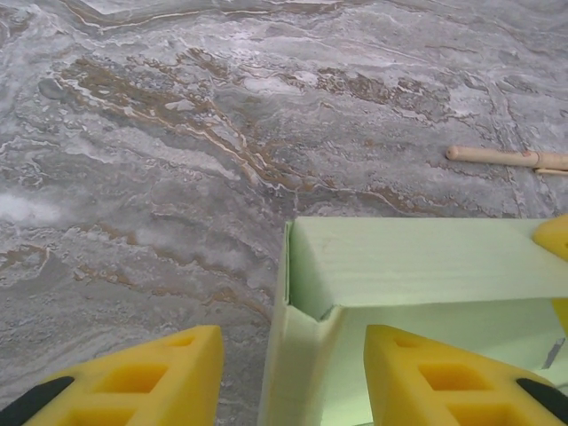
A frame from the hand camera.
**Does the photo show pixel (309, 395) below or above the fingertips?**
Below

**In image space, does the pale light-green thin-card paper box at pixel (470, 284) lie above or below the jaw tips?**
Above

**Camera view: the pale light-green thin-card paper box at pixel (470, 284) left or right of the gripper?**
Right

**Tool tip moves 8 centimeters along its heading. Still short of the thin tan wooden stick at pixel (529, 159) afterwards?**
Yes

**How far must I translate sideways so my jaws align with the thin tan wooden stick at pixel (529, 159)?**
Right: 18.3 centimeters

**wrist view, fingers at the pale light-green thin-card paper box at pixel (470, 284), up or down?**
Up

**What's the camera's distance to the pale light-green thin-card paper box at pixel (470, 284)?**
8.7 centimeters

